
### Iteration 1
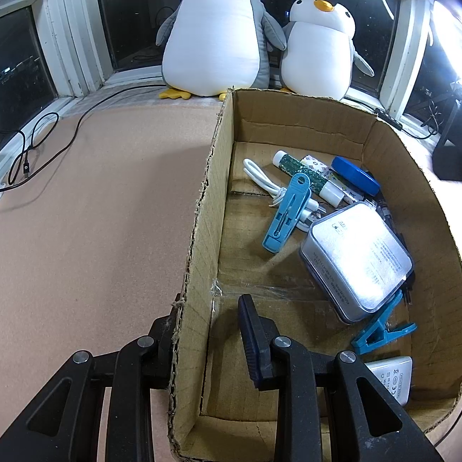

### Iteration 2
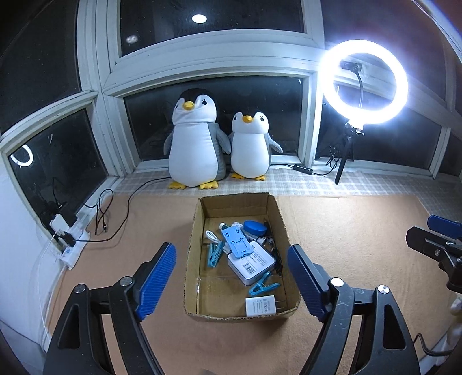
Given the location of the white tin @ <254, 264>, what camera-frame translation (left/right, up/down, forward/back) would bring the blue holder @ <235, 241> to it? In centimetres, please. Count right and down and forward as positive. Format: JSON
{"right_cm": 3.2, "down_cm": 3.3, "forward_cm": -4.0}
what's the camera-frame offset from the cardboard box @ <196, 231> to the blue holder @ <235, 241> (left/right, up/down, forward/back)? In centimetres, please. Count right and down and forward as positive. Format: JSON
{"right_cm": 7.7, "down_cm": 1.7, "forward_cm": -1.2}
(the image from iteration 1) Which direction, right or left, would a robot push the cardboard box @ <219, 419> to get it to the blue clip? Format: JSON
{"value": "right"}
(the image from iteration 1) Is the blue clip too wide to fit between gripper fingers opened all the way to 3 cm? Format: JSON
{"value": false}
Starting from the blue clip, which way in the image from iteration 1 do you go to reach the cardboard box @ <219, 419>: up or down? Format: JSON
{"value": "down"}
